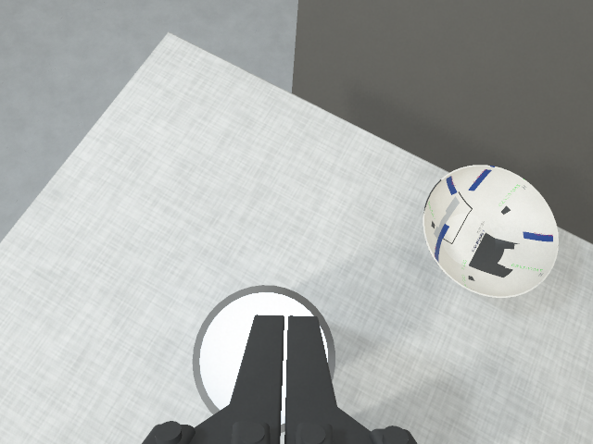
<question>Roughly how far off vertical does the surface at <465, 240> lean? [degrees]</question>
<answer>90</answer>
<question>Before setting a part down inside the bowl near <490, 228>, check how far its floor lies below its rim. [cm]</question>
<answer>3.5</answer>
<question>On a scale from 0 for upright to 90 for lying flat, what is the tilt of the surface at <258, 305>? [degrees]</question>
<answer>90</answer>
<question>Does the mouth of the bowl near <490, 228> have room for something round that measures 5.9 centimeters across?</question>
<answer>yes</answer>
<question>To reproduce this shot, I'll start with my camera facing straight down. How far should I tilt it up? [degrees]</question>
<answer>17</answer>
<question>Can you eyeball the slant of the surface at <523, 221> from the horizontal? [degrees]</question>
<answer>51</answer>
